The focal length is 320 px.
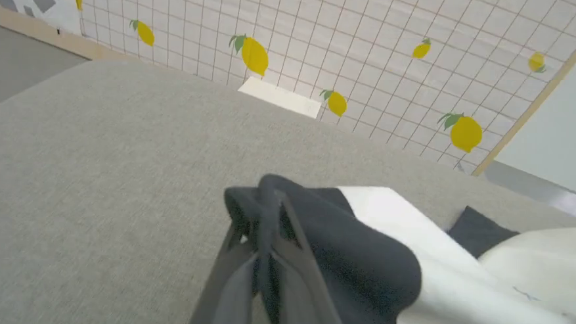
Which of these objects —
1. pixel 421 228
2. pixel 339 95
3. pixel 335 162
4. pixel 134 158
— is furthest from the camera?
pixel 339 95

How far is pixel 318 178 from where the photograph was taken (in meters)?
0.321

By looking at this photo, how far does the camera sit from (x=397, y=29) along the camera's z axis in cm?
79.4

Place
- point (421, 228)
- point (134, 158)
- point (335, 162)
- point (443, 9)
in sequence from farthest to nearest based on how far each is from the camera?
point (443, 9)
point (335, 162)
point (134, 158)
point (421, 228)

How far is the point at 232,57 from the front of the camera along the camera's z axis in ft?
3.027

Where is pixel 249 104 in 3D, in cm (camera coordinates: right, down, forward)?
(-4.8, -7.2, 40.3)

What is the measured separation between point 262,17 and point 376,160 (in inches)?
24.27

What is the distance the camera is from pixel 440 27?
0.772 m

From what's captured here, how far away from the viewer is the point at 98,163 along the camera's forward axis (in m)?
0.261

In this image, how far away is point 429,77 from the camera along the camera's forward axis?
83.7cm

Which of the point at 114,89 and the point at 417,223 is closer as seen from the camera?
the point at 417,223

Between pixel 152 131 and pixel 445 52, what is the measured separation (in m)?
0.731

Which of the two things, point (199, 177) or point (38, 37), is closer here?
point (199, 177)

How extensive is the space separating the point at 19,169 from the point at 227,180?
0.559 ft

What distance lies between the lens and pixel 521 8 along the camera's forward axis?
718 millimetres

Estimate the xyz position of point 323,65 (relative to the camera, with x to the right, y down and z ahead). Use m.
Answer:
(0.090, -0.255, 0.880)

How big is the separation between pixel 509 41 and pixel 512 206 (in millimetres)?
537

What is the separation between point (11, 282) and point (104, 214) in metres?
0.071

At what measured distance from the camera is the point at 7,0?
97.1 cm

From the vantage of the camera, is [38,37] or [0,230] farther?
[38,37]

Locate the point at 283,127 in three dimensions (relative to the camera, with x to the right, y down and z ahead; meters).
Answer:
(-0.007, -0.041, 0.381)

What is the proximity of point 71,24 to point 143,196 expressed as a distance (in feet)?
3.420

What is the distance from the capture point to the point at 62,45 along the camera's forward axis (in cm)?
102.5
